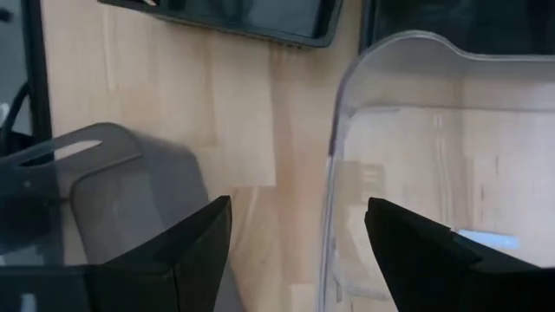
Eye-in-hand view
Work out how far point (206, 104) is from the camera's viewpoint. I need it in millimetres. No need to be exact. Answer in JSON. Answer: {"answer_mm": 224}
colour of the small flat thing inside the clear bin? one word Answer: Blue
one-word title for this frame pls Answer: Bins
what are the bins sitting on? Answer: a light wooden tabletop
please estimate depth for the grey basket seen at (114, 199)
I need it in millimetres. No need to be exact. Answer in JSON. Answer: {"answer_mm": 235}
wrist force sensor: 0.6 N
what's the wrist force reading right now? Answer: 0.6 N
